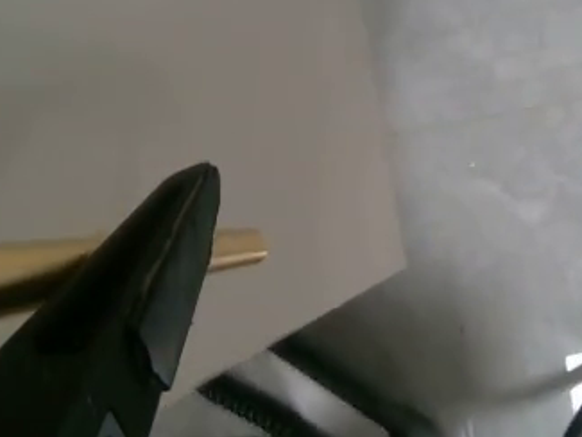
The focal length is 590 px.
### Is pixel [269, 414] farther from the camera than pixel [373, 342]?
no

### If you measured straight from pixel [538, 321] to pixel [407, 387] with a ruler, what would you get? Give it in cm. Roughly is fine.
19

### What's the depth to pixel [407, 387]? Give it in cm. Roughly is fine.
75

